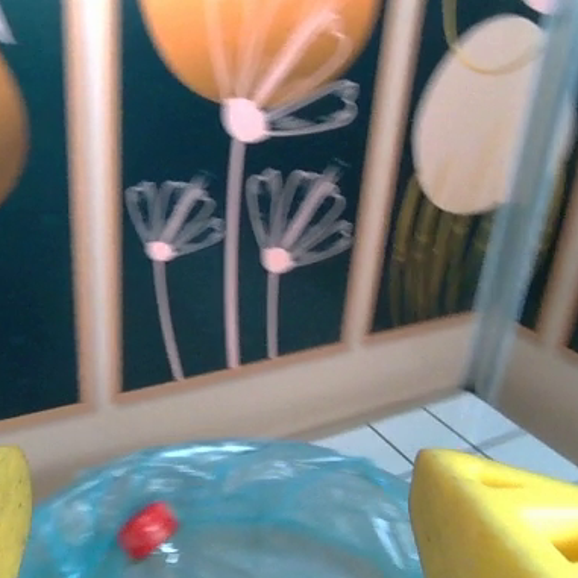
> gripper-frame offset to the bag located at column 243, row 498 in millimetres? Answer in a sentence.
Measured from the fingertips in the gripper frame, the bag located at column 243, row 498 lies 15 mm right, 190 mm down and 166 mm forward.
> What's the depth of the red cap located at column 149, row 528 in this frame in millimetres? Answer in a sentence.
Measured from the camera, the red cap located at column 149, row 528 is 309 mm away.
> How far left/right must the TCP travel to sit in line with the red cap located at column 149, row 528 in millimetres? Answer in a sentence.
The sideways correction needed to align the end effector with the red cap located at column 149, row 528 is 34 mm left.
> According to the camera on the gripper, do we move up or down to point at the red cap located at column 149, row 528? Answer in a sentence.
To face the red cap located at column 149, row 528 head-on, the arm should shift in its camera frame down.
